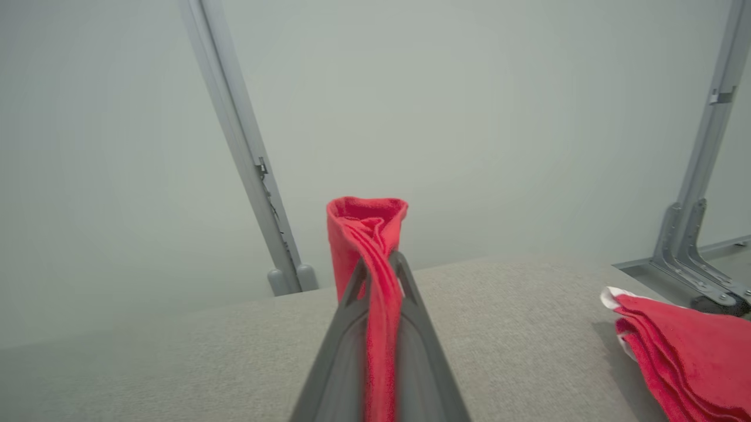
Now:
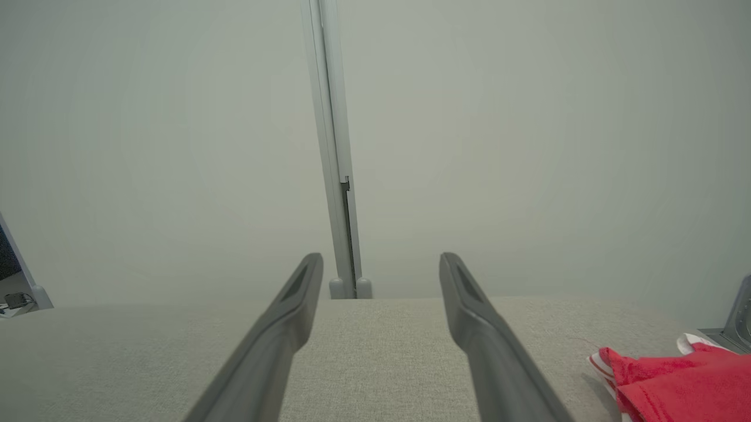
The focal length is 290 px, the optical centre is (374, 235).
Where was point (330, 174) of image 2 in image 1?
[241, 157]
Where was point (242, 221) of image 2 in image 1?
[151, 225]
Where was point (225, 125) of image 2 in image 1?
[102, 116]
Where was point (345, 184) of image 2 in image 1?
[260, 166]
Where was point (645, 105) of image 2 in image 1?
[562, 46]
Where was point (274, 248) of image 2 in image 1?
[196, 250]
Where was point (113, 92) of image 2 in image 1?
out of view
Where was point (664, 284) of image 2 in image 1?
[594, 224]
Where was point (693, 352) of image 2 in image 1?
[615, 309]
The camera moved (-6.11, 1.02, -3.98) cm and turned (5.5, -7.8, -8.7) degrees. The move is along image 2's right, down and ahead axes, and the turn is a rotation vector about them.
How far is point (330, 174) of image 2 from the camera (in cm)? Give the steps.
Same point in image 1: (241, 157)
Lens distortion: small
Corrected for the turn = (241, 157) rotated by (-5.5, 7.8, 8.7) degrees = (299, 174)
Shift in x = 299 − 330 = -31 px
Pixels from centre = 299 − 374 = -75 px
Depth = (focal length × move right − pixels from centre × move ahead) ÷ shift = (290 × (-6.11) − (-75) × (-3.98)) ÷ (-31) = (-1771.9 − 298.5) ÷ (-31) = -2070.4 ÷ (-31) = 66.8 cm
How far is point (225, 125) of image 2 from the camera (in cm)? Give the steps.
Same point in image 1: (102, 116)
Lens distortion: too large to triangulate
Estimated depth ≈ 64.5 cm
